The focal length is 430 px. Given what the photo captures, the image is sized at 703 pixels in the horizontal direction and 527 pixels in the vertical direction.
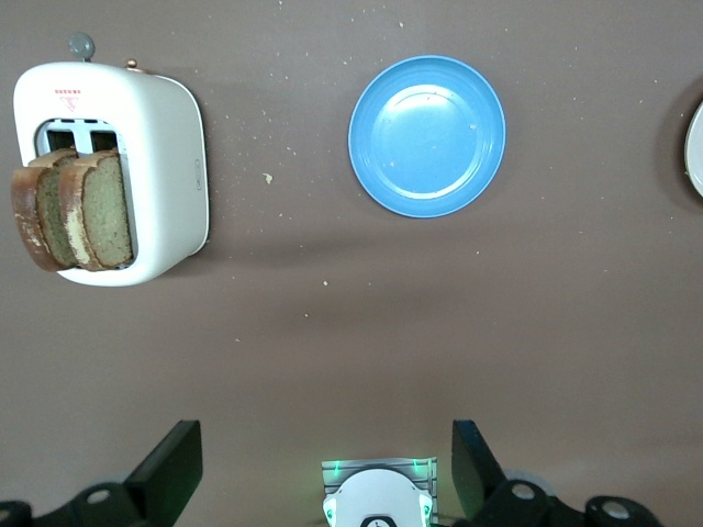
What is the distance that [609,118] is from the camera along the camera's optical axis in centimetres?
55.3

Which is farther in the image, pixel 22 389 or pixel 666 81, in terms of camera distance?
pixel 22 389

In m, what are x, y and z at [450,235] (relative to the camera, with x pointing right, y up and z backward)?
(0.135, 0.046, -0.599)

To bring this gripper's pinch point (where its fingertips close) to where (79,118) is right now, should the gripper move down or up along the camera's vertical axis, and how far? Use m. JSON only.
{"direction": "up", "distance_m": 0.205}

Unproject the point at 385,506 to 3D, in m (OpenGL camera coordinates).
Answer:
(0.046, -0.369, -0.654)

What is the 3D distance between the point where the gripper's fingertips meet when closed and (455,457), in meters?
0.05

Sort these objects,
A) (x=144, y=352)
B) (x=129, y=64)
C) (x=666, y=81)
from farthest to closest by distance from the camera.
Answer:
(x=144, y=352) > (x=666, y=81) > (x=129, y=64)

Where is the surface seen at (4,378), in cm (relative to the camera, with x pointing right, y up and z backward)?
(-55.4, -17.4, -66.8)

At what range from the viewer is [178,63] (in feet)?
1.74

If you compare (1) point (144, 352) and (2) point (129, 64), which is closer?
(2) point (129, 64)

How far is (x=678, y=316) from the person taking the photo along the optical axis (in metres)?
0.64

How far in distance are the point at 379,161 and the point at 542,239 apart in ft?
0.84

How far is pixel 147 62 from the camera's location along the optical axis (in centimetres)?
53.0

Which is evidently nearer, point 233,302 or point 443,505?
point 233,302

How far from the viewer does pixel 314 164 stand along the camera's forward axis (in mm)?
570

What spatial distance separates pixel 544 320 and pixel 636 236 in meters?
0.17

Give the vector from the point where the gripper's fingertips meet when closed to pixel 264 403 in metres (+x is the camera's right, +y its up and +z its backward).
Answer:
(-0.136, -0.155, -0.519)

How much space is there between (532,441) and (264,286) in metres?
0.51

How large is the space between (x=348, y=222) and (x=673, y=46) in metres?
0.46

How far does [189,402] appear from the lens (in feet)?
2.24

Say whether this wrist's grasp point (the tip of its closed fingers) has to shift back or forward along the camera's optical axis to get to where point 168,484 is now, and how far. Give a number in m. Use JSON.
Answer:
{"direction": "back", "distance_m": 0.040}

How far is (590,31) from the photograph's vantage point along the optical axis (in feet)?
1.71

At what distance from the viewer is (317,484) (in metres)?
0.73

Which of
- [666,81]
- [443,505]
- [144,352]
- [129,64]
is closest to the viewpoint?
[129,64]

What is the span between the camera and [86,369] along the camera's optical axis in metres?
0.66

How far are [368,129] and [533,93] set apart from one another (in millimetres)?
217

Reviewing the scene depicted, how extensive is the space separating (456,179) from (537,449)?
0.48 meters
